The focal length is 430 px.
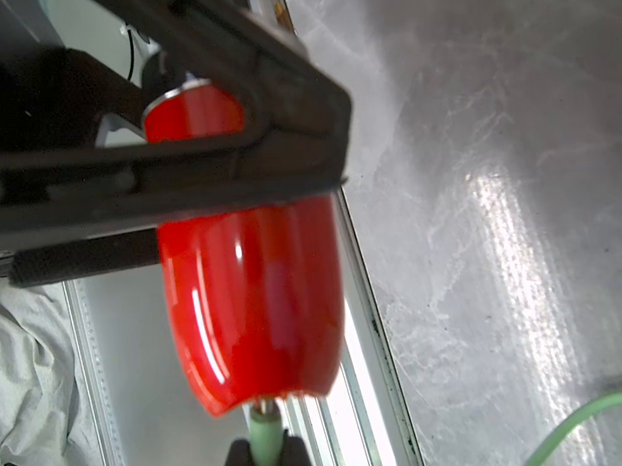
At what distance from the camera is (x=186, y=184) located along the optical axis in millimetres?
58

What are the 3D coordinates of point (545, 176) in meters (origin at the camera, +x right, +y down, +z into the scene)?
(0.082, -0.019, 0.159)

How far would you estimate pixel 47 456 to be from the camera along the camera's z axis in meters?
0.793

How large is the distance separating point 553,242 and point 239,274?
5.33 inches

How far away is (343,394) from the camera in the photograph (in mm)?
251

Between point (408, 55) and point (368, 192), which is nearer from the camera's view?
point (408, 55)

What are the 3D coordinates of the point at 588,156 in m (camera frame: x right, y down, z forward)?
(0.090, -0.024, 0.149)

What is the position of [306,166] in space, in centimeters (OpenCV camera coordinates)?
(-0.1, -0.9, 6.4)

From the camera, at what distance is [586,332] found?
0.523ft

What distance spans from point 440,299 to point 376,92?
9.2 centimetres

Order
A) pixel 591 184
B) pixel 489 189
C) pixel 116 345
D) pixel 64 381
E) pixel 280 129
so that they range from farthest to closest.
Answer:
pixel 64 381, pixel 116 345, pixel 489 189, pixel 591 184, pixel 280 129

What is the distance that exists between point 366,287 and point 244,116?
171 millimetres

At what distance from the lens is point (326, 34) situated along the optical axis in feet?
0.695

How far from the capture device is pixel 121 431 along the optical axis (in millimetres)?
552

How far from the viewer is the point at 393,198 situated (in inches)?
7.97

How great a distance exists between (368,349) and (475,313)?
0.214ft

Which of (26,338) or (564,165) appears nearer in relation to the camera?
(564,165)

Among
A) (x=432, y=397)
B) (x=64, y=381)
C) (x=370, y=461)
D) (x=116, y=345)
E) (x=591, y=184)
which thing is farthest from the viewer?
(x=64, y=381)

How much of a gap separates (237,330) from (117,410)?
0.586 m

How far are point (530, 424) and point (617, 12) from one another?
0.456 ft

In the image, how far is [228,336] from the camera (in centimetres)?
6.7

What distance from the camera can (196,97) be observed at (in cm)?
6.7

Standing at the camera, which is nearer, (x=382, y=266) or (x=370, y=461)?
(x=382, y=266)
